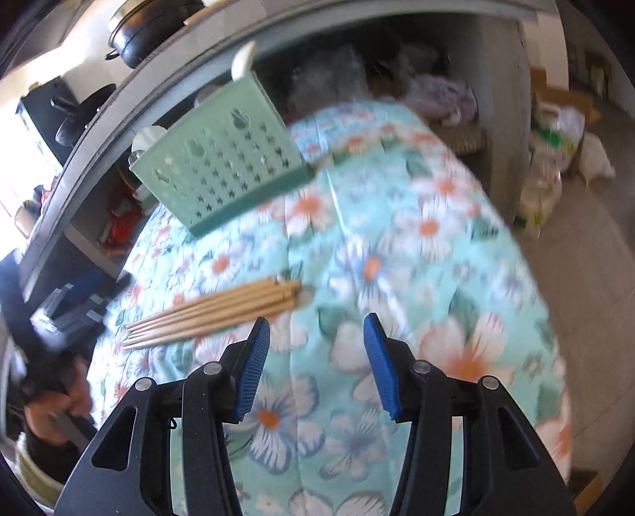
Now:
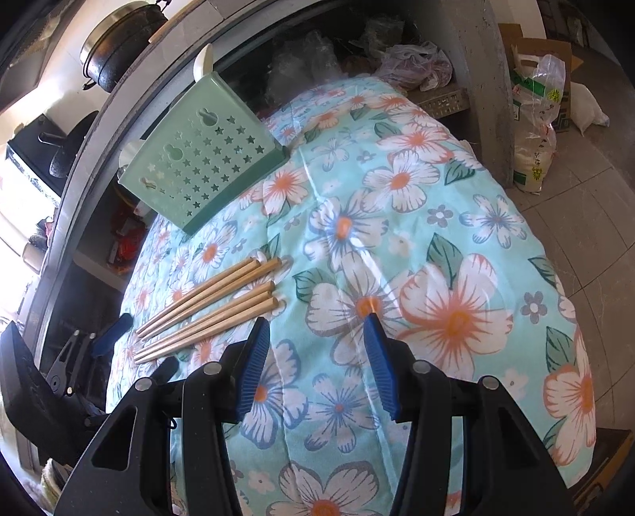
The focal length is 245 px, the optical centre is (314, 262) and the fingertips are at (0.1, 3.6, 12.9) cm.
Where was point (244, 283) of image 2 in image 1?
[260, 306]
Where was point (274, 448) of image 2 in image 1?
[287, 475]
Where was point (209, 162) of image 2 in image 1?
[230, 166]
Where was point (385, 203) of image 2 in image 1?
[414, 249]
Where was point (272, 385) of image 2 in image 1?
[286, 414]
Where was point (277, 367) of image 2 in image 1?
[294, 398]
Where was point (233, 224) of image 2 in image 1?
[250, 238]
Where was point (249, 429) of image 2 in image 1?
[260, 454]
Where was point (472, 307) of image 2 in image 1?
[483, 361]
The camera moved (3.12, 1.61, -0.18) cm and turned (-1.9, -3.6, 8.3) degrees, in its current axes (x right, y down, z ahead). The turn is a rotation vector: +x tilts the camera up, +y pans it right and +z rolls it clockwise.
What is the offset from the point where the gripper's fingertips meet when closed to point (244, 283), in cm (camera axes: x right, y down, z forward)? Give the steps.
Same point in image 1: (260, 306)
Lens distortion: small
Corrected for the turn = (260, 306) rotated by (1.9, 3.6, -8.3) degrees = (282, 303)
Shift in x = 282 − 244 = 38 px
Pixels from centre = 282 − 314 = -32 px
Depth = (focal length × move right − pixels from centre × move ahead) / shift = (245 × 3.12 − (-32) × (-0.18)) / 38 = (764.4 − 5.76) / 38 = 758.64 / 38 = 20.0 cm
Right of the camera ≈ -5.9 cm
Down from the camera ≈ 1.8 cm
From the fingertips = (right, down, depth) − fingertips = (-5.9, 1.8, 20.0) − (0.1, 3.6, 12.9) = (-6.0, -1.8, 7.1) cm
Between the fingers? no
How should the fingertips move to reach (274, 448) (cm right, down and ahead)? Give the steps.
Same point in image 1: (287, 475)
Lens distortion: too large to triangulate
Depth ≈ 10.9 cm
Right of the camera ≈ -2.3 cm
Down from the camera ≈ 10.7 cm
From the fingertips = (right, down, depth) − fingertips = (-2.3, 10.7, 10.9) − (0.1, 3.6, 12.9) = (-2.4, 7.1, -2.0) cm
Between the fingers? no
